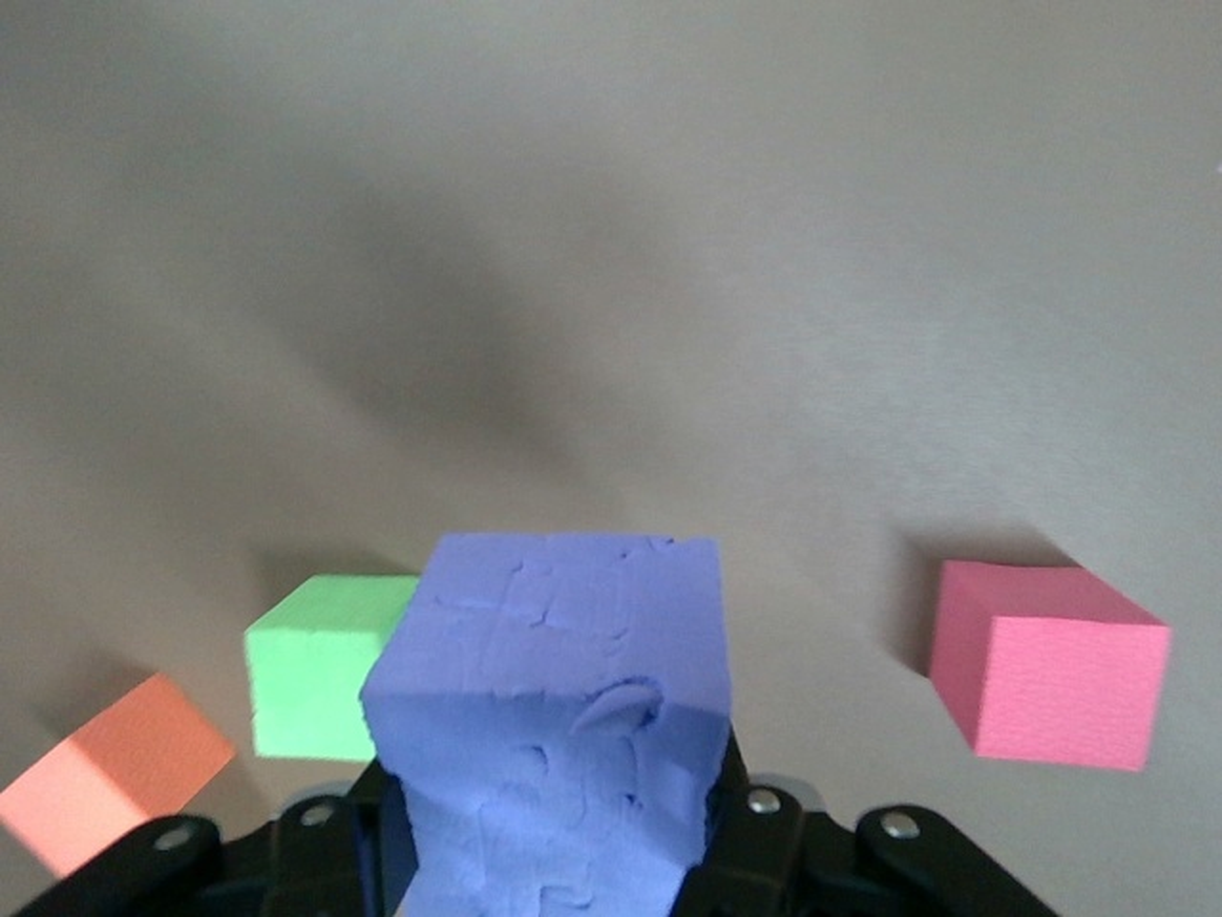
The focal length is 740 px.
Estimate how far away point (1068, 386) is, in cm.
30.4
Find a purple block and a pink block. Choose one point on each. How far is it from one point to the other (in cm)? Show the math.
Purple block: at (545, 696), depth ≈ 11.9 cm
Pink block: at (1051, 663), depth ≈ 27.2 cm
Difference across the image ≈ 17.7 cm
Depth difference = 27.2 − 11.9 = 15.3 cm
Distance = √(difference across the image² + depth difference²) = √(17.7² + 15.3²) = 23.4 cm
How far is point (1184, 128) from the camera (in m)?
0.28
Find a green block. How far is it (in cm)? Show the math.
Pixel: (312, 650)
Edges: (331, 575), (331, 759)
Size in the image = 759 − 575 = 184 px
Physical size ≈ 8.3 cm
Distance from the camera = focal length × physical size / size in the image = 740 × 8.3 / 184 = 33.4 cm
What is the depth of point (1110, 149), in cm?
28.3
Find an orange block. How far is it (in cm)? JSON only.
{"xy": [134, 765], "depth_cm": 34.9}
